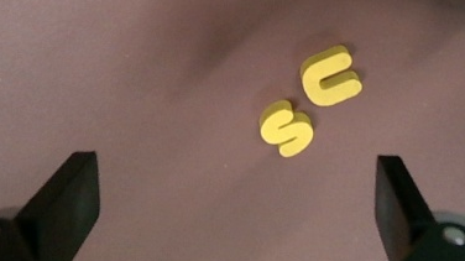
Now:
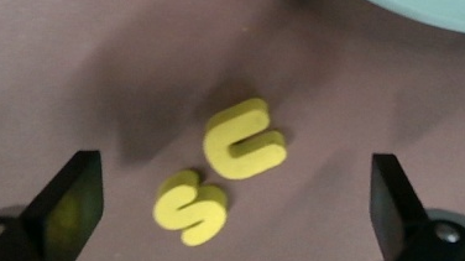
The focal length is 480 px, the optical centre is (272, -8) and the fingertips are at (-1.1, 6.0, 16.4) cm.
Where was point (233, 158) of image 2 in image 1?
[322, 89]
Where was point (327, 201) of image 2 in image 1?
[388, 125]
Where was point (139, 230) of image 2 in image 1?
[244, 145]
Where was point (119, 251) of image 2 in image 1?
[227, 162]
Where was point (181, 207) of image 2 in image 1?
[281, 126]
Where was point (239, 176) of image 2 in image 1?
[326, 103]
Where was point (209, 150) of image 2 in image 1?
[305, 82]
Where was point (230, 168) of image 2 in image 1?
[320, 97]
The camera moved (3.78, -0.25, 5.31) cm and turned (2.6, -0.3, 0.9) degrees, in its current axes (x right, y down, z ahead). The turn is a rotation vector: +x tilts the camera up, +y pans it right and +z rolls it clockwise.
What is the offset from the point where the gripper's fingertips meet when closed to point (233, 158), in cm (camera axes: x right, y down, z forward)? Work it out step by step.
In image 1: (322, 89)
Lens distortion: small
Corrected for the turn = (322, 89) rotated by (-2.6, 0.3, -0.9) degrees = (327, 111)
Disparity in x = 327 − 233 = 94 px
Pixels from centre = 327 − 272 = 55 px
Depth = (focal length × move right − pixels from centre × move ahead) ÷ disparity = (480 × 3.78 − 55 × 5.31) ÷ 94 = (1814.4 − 292.05) ÷ 94 = 1522.35 ÷ 94 = 16.2 cm
Right of the camera = (x − centre x) × depth ÷ focal length = (233 − 272) × 16.2 ÷ 480 = -1.3 cm
Down from the camera = (y − centre y) × depth ÷ focal length = (158 − (-8)) × 16.2 ÷ 480 = 5.6 cm
Offset = (right, down, depth) − fingertips = (-1.3, 5.6, 16.2) − (-1.1, 6.0, 16.4) = (-0.2, -0.4, -0.2) cm
Would the fingertips close on that exact spot? yes
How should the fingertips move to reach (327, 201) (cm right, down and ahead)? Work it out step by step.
In image 1: (388, 125)
Lens distortion: small
Corrected for the turn = (388, 125) rotated by (-2.6, 0.3, -0.9) degrees = (395, 147)
Disparity in x = 395 − 327 = 68 px
Pixels from centre = 395 − 272 = 123 px
Depth = (focal length × move right − pixels from centre × move ahead) ÷ disparity = (480 × 3.78 − 123 × 5.31) ÷ 68 = (1814.4 − 653.13) ÷ 68 = 1161.27 ÷ 68 = 17.1 cm
Right of the camera = (x − centre x) × depth ÷ focal length = (327 − 272) × 17.1 ÷ 480 = 2.0 cm
Down from the camera = (y − centre y) × depth ÷ focal length = (201 − (-8)) × 17.1 ÷ 480 = 7.4 cm
Offset = (right, down, depth) − fingertips = (2.0, 7.4, 17.1) − (-1.1, 6.0, 16.4) = (3.1, 1.4, 0.7) cm
Would the fingertips close on that exact spot? maybe
